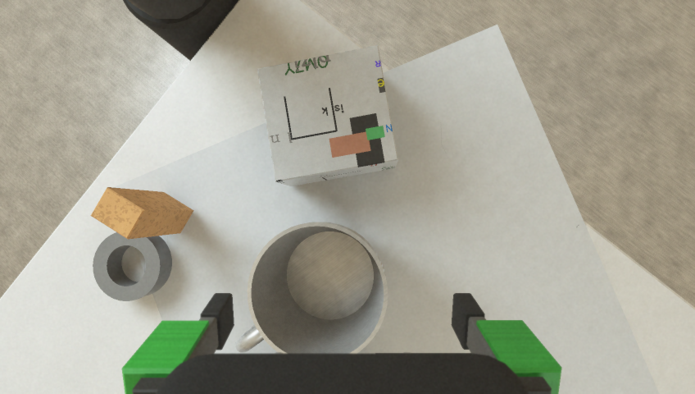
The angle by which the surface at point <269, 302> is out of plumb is 4°.
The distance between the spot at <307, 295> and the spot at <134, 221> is 5.4 in.
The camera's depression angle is 85°.
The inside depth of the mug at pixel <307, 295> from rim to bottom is 2.8 in.
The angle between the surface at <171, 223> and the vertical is 0°.
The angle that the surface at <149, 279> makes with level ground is 0°.
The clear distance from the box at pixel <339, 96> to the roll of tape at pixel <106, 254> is 4.5 in.
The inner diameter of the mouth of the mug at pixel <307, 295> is 3.3 in.
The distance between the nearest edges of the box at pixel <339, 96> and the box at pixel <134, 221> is 3.3 in.
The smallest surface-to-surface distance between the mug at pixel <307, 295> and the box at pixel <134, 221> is 3.1 in.
